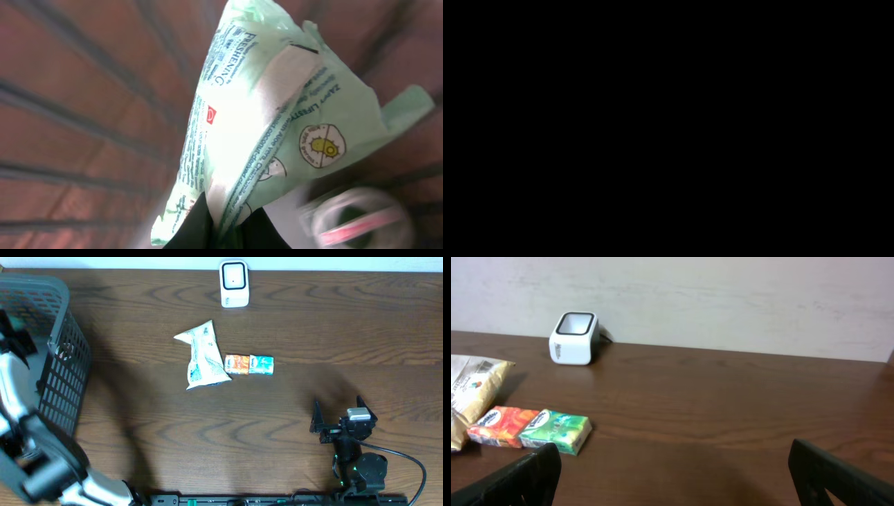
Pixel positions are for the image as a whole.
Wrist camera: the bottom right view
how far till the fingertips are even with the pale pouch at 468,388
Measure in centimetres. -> 22.2 cm
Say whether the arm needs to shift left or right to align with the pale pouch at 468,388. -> Left
